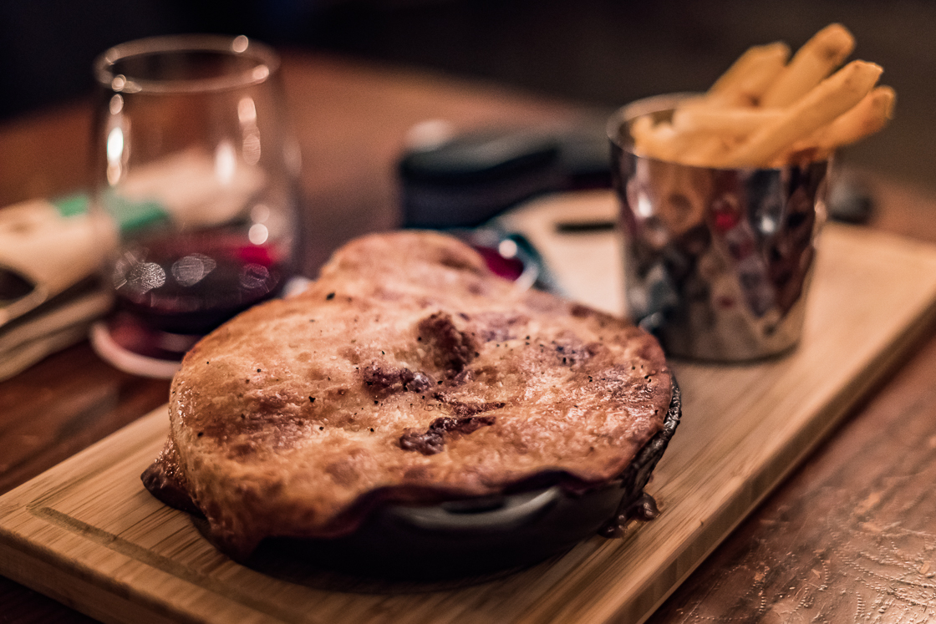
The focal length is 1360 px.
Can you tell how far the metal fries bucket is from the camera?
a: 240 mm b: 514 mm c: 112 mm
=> b
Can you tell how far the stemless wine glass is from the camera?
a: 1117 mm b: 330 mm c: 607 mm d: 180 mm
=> c
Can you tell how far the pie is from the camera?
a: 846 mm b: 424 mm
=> b
